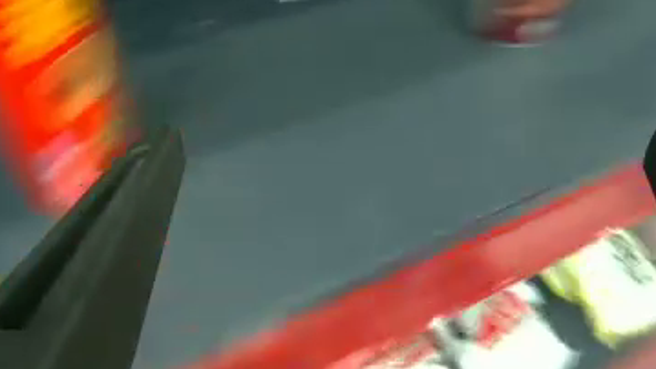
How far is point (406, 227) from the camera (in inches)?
13.21

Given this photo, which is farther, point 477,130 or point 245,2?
point 245,2

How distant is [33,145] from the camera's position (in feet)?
1.120

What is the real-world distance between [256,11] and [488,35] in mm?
195

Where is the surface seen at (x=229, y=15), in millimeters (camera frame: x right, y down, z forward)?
(-81, -140, 502)

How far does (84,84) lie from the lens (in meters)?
0.322

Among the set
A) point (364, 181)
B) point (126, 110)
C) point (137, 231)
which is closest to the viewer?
point (137, 231)

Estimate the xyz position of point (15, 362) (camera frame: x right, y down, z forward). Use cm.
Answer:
(-3.7, 2.1, 7.4)

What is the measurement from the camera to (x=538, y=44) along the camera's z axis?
0.462 metres

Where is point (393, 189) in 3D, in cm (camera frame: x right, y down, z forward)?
(4.0, 0.3, 35.9)

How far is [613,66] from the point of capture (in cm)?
43.1

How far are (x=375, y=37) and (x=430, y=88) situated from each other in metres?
0.080

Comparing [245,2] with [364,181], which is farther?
[245,2]

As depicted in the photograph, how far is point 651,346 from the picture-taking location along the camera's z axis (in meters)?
0.718

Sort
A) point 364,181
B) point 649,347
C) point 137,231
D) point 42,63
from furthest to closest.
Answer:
point 649,347
point 364,181
point 42,63
point 137,231

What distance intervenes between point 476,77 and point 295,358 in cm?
25.1

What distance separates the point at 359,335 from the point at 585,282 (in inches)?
21.65

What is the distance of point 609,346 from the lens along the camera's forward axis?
71.5 centimetres

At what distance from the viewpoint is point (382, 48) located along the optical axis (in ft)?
1.546

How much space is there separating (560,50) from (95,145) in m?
0.339

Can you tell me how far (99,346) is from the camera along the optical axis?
88mm

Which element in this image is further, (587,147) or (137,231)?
(587,147)

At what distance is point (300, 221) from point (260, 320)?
0.068 m
